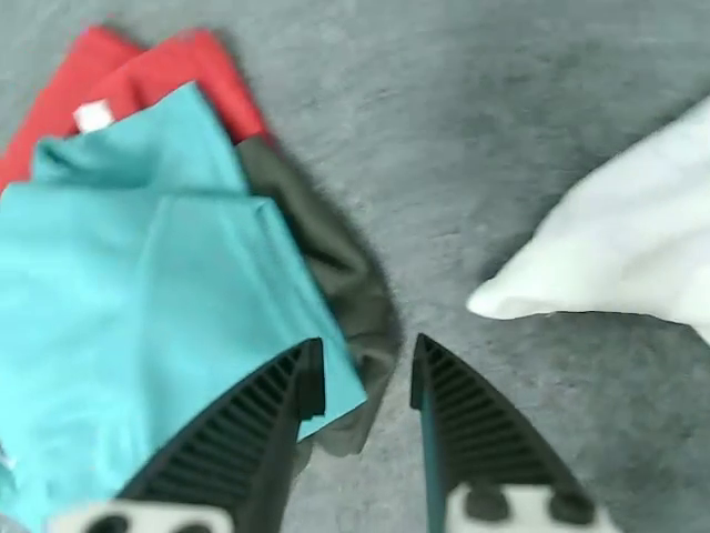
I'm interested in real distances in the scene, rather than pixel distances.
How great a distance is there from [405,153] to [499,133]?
0.048m

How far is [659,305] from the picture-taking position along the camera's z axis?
0.763 ft

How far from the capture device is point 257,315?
22.0cm

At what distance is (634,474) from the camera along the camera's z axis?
25.8 centimetres

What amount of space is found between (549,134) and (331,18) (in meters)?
0.127

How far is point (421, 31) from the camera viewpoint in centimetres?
25.7

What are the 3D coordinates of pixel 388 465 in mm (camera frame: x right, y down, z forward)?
(19, 107, 271)

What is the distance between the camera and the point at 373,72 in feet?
0.856

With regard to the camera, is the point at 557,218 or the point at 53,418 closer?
the point at 53,418

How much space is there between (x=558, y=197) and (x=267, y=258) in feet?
0.486

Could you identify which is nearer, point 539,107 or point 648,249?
point 648,249

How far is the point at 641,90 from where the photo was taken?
24.6 centimetres

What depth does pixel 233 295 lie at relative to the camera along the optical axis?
21.9 cm

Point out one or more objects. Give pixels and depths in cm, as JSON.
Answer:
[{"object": "red shirt", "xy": [166, 72], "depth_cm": 25.2}, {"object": "white shirt", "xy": [621, 255], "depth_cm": 23.1}, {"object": "teal shirt", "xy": [133, 290], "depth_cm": 20.8}, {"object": "dark shirt", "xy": [332, 268], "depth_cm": 24.8}]

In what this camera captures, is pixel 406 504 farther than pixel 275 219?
Yes

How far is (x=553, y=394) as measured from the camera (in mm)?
260

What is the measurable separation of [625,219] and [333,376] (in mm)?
152

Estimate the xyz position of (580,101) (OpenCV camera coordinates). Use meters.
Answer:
(0.113, -0.082, 0.250)
